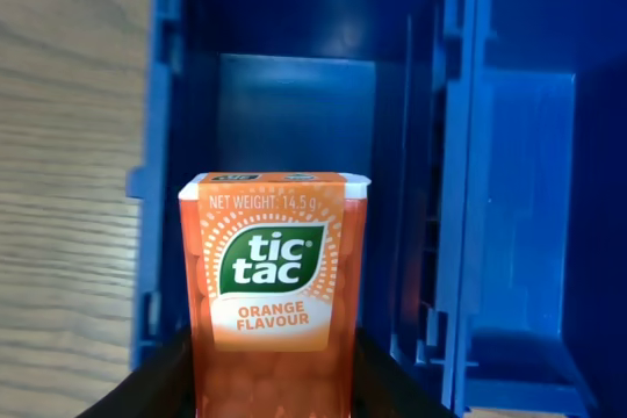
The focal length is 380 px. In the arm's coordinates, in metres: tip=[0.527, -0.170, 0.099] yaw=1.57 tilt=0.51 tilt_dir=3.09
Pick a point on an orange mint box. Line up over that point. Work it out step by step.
Orange mint box: pixel (274, 289)
Where the gripper would land: (267, 348)
Offset right in the image ≈ 0.000 m
Offset up in the image ≈ 0.018 m
Image right, in the arm's axes = (cos(yaw), sin(yaw)) = (cos(1.57), sin(1.57)) = (0.001, 1.000)
Image up, in the arm's axes = (-sin(yaw), cos(yaw)) = (-1.000, 0.001)
Move = offset right × image right + offset up × image up = 0.000 × (0.001, 1.000) + 0.018 × (-1.000, 0.001) = (-0.018, 0.000) m
Goal = tip + move = (0.527, -0.170) + (-0.018, 0.000) = (0.509, -0.170) m
Length of the move = √((-0.018)² + 0.000²) = 0.018 m
Lined up to begin with (within 0.02 m)? 0.018 < 0.02, so yes
